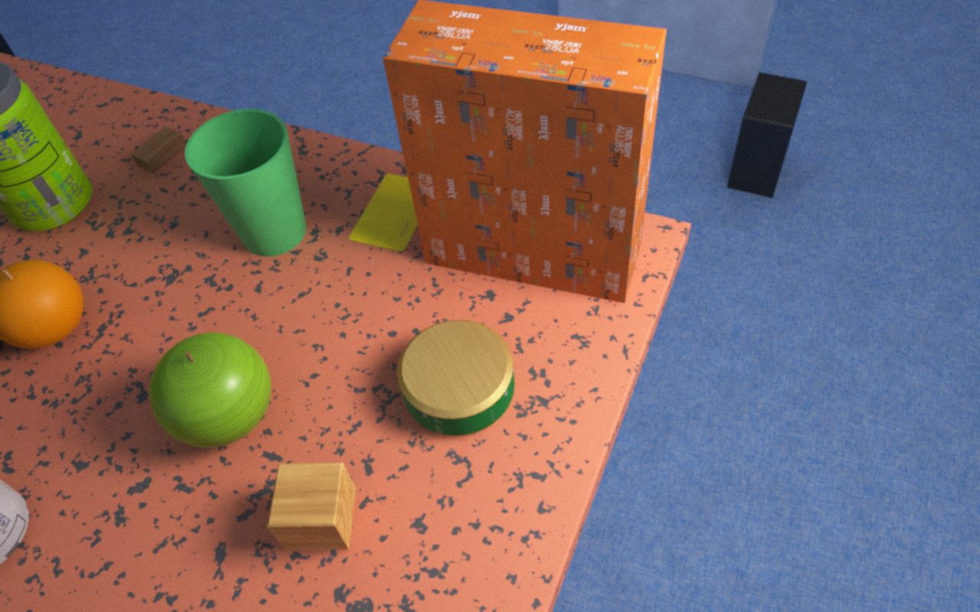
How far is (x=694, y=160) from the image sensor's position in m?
2.067

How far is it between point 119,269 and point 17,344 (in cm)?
10.9

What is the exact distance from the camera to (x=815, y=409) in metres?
1.621

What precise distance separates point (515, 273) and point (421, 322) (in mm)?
87

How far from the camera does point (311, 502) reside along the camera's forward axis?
1.707ft

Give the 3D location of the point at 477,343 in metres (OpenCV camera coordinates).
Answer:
(-0.009, 0.028, 0.596)

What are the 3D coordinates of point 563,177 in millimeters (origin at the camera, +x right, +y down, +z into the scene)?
(51, -89, 559)

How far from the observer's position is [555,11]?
249.6cm

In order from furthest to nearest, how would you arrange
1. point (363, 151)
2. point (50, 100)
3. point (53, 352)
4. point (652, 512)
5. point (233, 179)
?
1. point (652, 512)
2. point (50, 100)
3. point (363, 151)
4. point (53, 352)
5. point (233, 179)

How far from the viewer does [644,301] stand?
65.1 centimetres

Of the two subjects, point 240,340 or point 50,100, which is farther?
point 50,100

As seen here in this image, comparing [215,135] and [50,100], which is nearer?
[215,135]

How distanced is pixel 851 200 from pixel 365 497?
172.6cm

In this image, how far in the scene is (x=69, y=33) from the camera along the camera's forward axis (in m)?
2.618

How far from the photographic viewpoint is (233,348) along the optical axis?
0.567 metres

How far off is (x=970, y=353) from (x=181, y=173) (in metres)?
1.587

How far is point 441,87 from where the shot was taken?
20.80 inches
